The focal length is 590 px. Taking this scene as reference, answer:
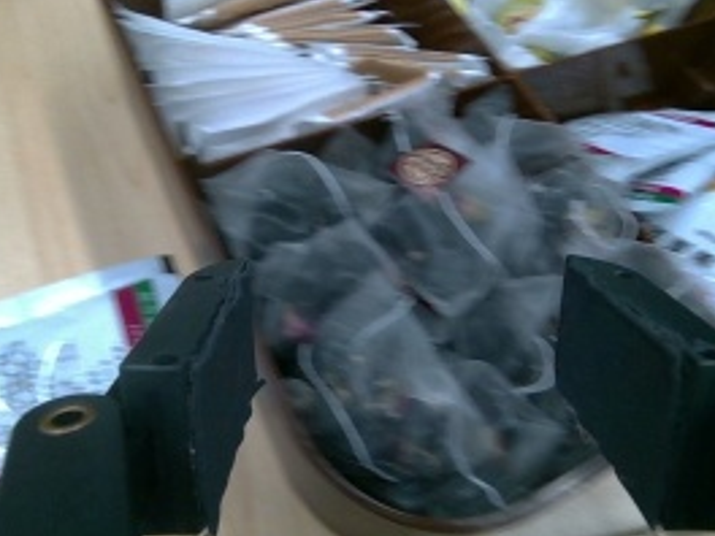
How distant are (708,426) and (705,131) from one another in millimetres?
193

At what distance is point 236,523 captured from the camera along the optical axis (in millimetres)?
178

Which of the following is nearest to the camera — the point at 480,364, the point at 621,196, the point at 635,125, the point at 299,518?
the point at 480,364

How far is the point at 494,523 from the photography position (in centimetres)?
12.9

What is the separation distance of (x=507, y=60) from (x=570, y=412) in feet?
0.473

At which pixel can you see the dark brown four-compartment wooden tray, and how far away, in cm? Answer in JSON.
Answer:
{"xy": [399, 531], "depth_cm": 13.8}

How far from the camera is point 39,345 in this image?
199mm

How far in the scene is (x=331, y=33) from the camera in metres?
0.231

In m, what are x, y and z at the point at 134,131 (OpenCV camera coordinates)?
(-0.096, -0.059, 0.251)

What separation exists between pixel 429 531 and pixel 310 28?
0.193 metres

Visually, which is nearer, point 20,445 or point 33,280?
point 20,445

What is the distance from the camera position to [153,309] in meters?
0.210

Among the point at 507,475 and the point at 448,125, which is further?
the point at 448,125

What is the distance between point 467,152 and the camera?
18.7 centimetres

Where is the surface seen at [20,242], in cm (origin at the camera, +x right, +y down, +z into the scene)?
(-12.6, -1.0, 21.9)

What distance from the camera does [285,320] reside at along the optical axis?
6.41 inches

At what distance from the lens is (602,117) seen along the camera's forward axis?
0.257 metres

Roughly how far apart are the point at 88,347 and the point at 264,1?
0.506 ft
